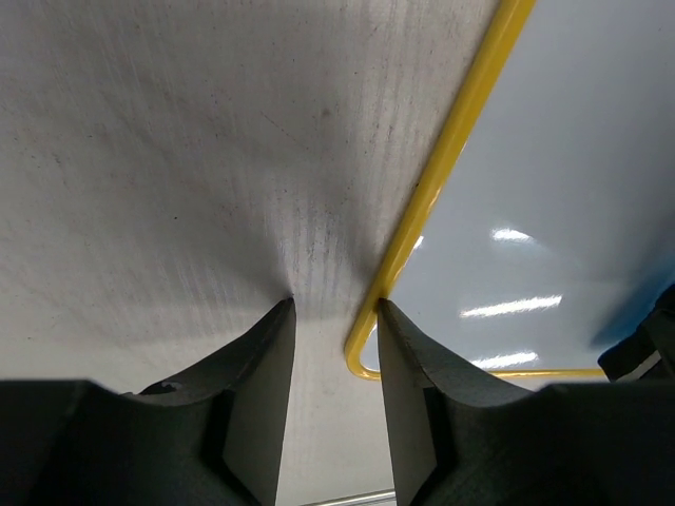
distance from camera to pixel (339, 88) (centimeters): 10
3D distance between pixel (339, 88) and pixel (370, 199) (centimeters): 4
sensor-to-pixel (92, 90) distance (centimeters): 9
